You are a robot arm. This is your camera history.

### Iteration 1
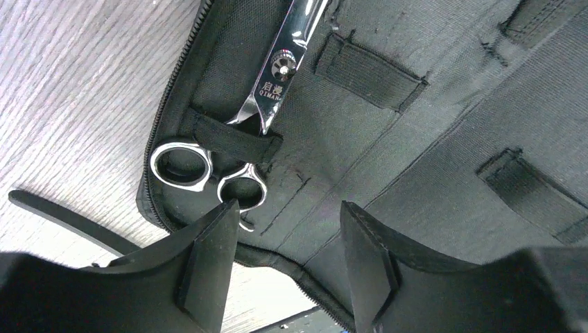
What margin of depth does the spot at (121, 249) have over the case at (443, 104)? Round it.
2 in.
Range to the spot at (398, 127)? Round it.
5 in.
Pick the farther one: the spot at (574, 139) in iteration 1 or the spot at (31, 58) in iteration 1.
The spot at (574, 139) in iteration 1.

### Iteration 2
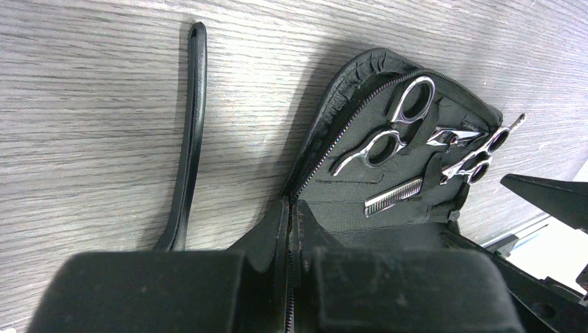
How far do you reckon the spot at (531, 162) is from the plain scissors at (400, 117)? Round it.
13 in.
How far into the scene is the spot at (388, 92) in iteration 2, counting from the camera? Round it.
6 in.
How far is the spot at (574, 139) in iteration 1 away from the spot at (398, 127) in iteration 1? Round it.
3 in.

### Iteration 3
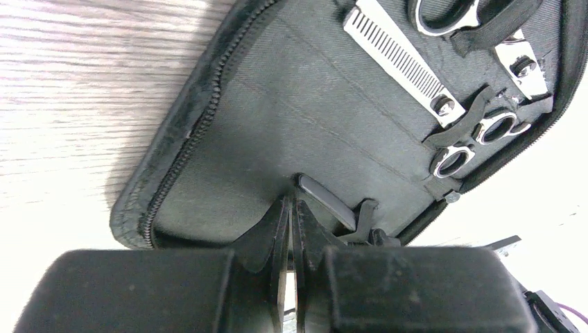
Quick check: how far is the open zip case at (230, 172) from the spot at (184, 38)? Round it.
2 in.

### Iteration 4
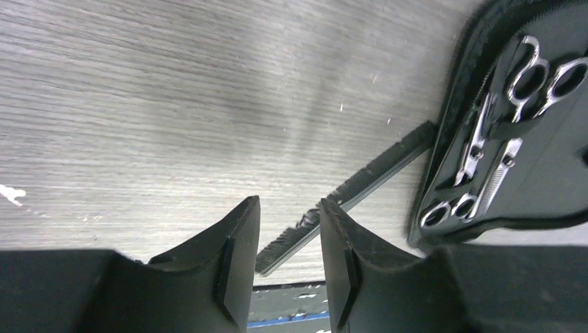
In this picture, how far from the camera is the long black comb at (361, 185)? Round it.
8 in.
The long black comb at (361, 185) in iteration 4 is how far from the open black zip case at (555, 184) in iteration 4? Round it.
8 in.
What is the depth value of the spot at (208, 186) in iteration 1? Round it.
6 in.
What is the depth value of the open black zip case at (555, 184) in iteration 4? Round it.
10 in.
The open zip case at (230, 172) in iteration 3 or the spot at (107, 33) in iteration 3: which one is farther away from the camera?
The open zip case at (230, 172) in iteration 3.
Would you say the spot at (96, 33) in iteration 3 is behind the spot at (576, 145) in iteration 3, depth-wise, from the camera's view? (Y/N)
N.
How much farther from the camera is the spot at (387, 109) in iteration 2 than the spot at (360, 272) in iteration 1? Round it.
2 in.
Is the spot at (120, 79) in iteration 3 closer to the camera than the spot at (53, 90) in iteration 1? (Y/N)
Y.
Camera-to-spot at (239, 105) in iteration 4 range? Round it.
6 in.
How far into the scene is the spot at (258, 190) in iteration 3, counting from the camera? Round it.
5 in.
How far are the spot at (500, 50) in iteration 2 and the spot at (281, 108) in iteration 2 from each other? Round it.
7 in.
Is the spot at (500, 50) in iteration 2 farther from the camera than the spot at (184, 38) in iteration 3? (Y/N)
Y.
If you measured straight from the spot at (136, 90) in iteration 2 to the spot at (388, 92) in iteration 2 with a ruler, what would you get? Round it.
4 in.
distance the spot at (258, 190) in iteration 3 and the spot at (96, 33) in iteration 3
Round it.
3 in.
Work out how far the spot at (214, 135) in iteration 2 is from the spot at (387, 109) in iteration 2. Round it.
4 in.
